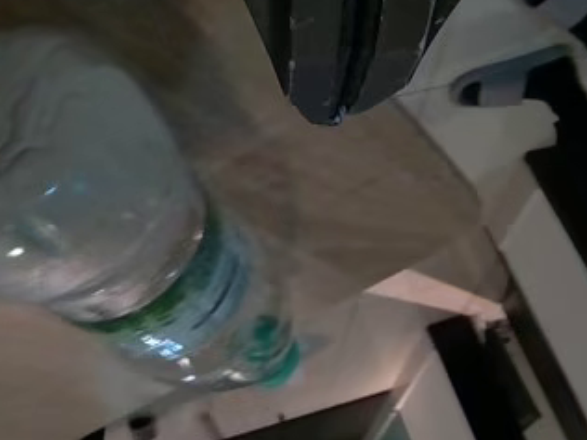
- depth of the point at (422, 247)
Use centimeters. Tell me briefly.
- The point at (422, 247) is at a depth of 33.6 cm.
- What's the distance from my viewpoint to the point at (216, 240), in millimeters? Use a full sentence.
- The range from the camera to the point at (216, 240) is 182 mm.
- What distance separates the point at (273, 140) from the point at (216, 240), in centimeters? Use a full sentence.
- The actual distance between the point at (273, 140) and the point at (216, 240) is close to 5.7 cm.
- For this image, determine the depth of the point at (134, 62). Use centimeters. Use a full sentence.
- Relative to the camera, the point at (134, 62) sits at a depth of 18.3 cm.
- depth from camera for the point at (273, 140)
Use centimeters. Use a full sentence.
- From the viewpoint of this photo, the point at (273, 140) is 22.9 cm away.
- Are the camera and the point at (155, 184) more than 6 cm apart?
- Yes
